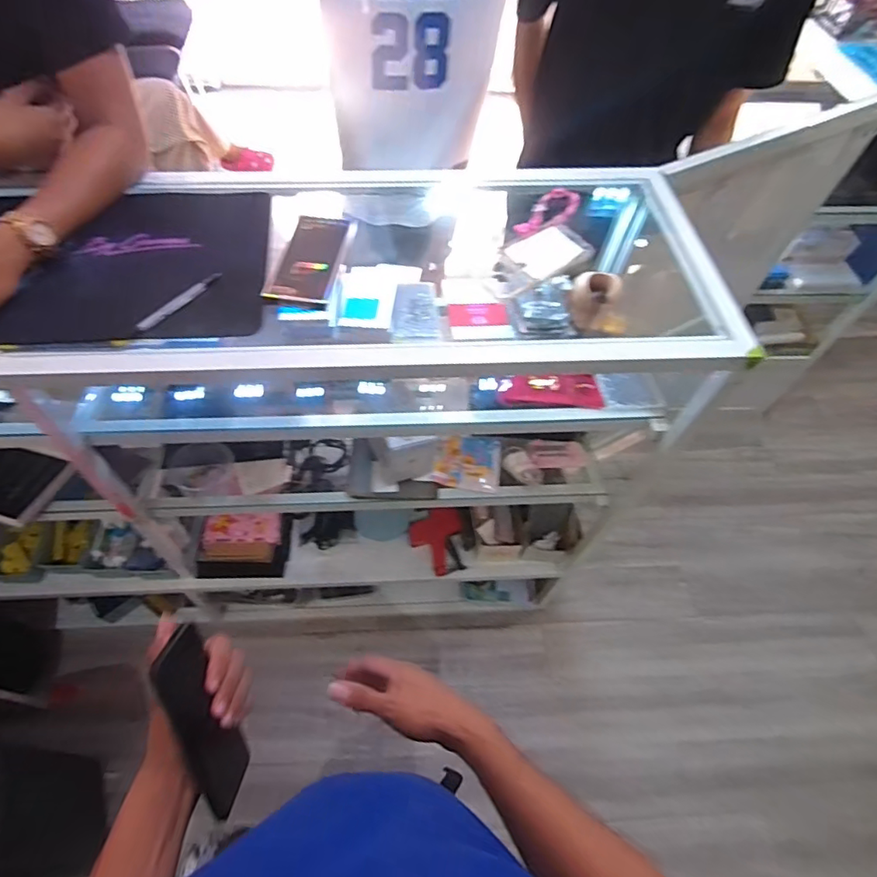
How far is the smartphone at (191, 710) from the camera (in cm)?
48.4
